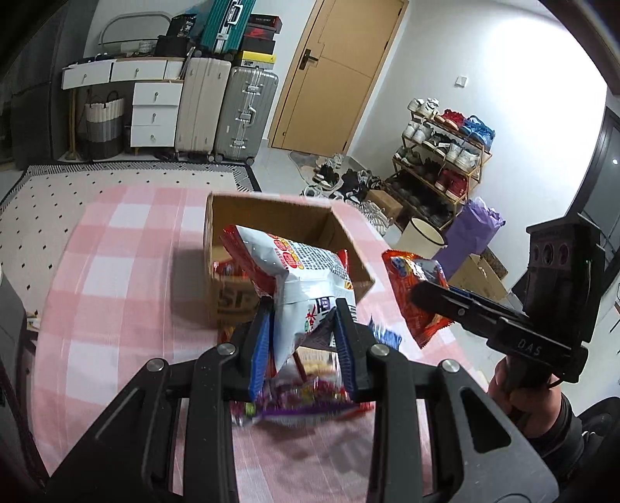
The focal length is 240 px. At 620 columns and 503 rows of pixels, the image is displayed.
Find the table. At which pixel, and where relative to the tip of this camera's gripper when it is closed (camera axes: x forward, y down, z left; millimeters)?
[117,271], offset (193, 11, 330)

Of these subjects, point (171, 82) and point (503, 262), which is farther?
point (503, 262)

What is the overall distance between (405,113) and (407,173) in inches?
31.76

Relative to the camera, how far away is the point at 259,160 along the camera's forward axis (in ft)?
7.50

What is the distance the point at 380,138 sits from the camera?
2.76 m

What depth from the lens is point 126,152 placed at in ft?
5.36

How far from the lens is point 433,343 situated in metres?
0.45

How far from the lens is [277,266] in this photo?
115 mm

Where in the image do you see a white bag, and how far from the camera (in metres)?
(310, 285), 0.116 metres

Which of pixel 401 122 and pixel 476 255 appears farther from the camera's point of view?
pixel 401 122

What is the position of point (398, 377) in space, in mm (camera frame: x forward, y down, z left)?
(64, 42, -30)

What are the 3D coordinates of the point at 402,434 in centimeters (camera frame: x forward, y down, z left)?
(4.4, 4.9, -2.5)

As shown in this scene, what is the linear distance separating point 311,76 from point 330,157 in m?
1.17

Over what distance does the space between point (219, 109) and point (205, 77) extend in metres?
0.32

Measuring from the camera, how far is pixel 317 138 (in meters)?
2.85

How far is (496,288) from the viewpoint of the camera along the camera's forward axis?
1365 millimetres

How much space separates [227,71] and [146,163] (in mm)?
1014

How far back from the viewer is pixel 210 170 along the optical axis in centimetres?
184.2

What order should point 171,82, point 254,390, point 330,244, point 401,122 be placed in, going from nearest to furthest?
point 254,390 < point 330,244 < point 171,82 < point 401,122
